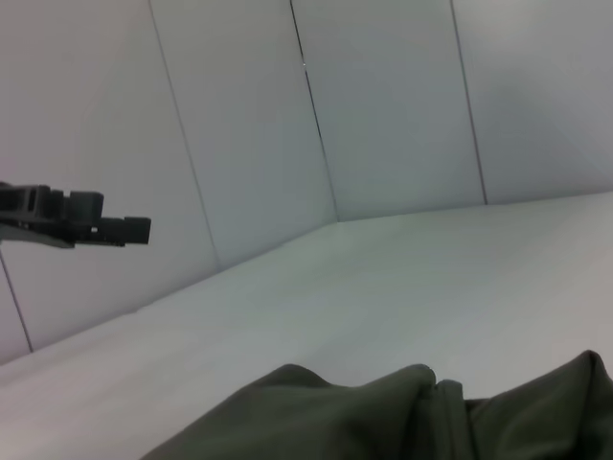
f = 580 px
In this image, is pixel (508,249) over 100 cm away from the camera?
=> No.
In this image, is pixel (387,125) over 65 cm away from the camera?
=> Yes.
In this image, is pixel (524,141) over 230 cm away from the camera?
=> No.
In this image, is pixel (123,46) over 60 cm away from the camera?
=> Yes.
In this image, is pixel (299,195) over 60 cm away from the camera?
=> Yes.
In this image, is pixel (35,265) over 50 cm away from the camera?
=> Yes.
